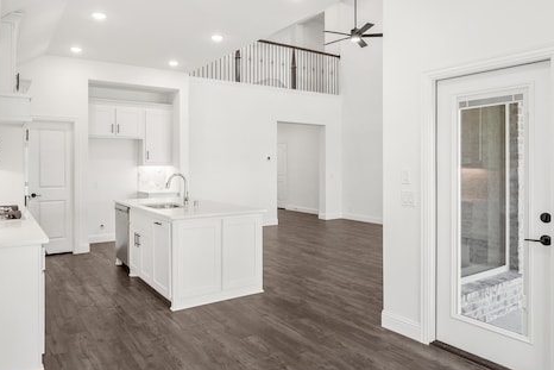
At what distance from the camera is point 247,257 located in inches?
182

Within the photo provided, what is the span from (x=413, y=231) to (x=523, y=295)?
0.86 m

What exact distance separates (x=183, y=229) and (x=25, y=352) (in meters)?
1.65

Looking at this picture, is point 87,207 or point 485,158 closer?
point 485,158

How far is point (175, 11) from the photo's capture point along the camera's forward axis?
175 inches

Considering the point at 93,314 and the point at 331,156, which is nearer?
the point at 93,314

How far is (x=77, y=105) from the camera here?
6393mm

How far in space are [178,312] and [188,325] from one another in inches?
13.6

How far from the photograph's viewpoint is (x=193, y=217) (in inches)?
163

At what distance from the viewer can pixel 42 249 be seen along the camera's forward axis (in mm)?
2945

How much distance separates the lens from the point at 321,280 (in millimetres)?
5145

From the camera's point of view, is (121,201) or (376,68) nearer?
(121,201)

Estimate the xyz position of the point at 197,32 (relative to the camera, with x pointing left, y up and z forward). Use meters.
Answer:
(1.01, 1.94, 5.20)

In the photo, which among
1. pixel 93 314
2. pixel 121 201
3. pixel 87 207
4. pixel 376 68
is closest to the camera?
pixel 93 314

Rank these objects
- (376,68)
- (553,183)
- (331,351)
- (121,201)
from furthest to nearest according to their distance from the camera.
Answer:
(376,68) > (121,201) > (331,351) > (553,183)

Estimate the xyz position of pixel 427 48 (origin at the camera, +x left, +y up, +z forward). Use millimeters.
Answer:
(-1181, 1080, 3293)

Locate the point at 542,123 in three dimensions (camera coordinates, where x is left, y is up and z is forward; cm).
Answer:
(-169, 40, 274)

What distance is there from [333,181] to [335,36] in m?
3.74

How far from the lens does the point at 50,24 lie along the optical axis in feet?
15.2

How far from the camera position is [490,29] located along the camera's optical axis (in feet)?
9.52

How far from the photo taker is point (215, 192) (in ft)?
28.1

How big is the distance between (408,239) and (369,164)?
6459 mm

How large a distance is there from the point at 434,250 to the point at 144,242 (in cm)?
309
